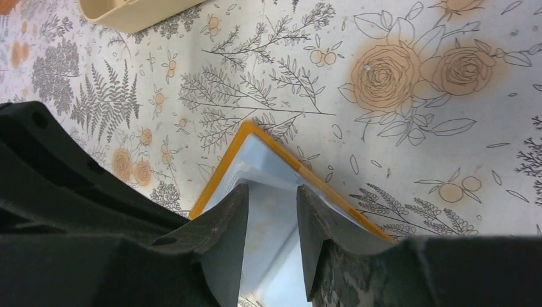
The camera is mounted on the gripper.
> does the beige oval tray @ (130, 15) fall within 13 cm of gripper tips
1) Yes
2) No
2
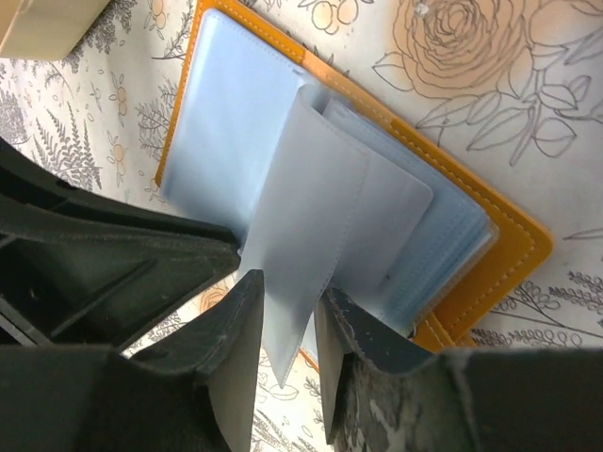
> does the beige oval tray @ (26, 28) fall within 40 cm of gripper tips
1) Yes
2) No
1
